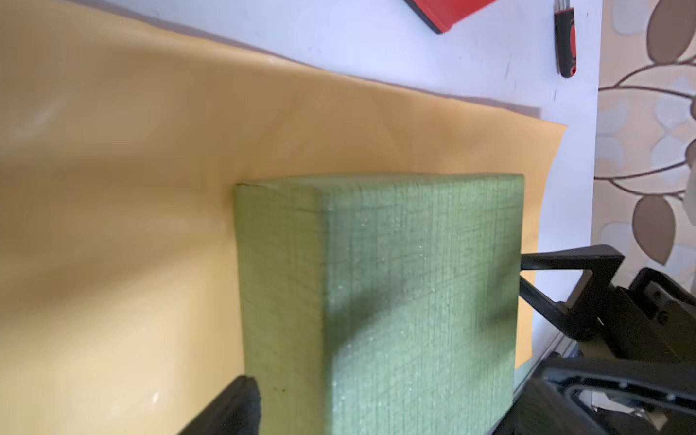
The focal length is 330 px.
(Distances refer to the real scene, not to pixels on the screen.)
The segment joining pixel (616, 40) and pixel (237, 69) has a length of 61.0 cm.
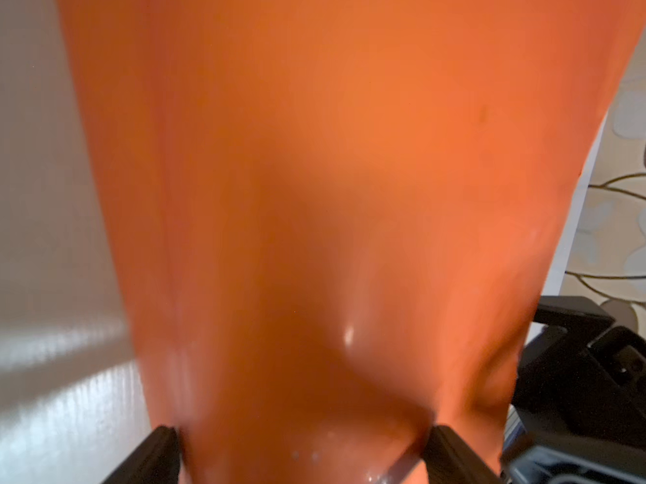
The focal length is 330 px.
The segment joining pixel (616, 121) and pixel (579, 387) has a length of 56.4 cm.
